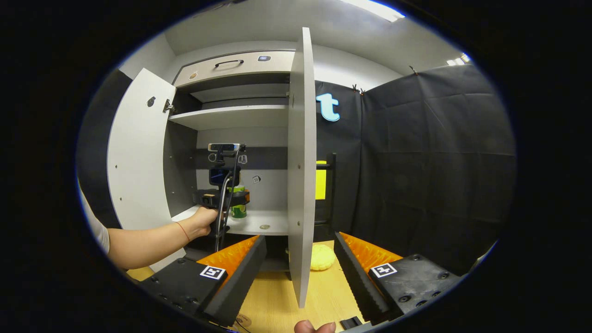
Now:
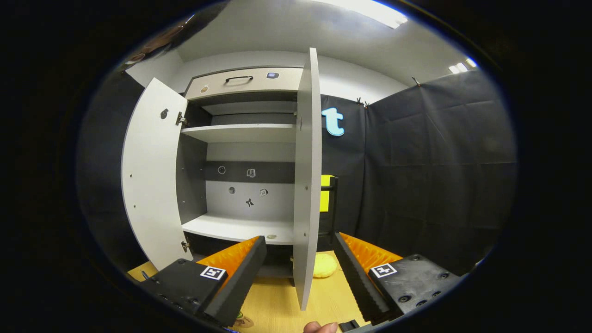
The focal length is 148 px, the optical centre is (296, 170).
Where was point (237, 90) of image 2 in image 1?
[227, 74]
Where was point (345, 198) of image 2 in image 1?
[341, 185]
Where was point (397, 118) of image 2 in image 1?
[394, 104]
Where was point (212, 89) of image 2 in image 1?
[201, 75]
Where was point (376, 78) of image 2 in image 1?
[372, 68]
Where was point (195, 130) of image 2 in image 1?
[183, 116]
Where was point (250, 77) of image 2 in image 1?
[241, 61]
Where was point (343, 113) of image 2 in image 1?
[338, 99]
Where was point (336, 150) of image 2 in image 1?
[332, 135]
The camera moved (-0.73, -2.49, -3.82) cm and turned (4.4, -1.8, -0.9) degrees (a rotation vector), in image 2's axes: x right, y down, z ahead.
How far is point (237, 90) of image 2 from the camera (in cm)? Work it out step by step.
Match in image 1: (227, 74)
Lens distortion: too large to triangulate
Depth ≈ 45.9 cm
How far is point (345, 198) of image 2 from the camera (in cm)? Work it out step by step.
Match in image 1: (341, 185)
Lens distortion: small
Without the rotation = (341, 185) rotated by (-4.4, 1.8, 0.9) degrees = (346, 198)
Shift in x = 346 - 345 = 1 px, too small to triangulate
Depth ≈ 112.8 cm
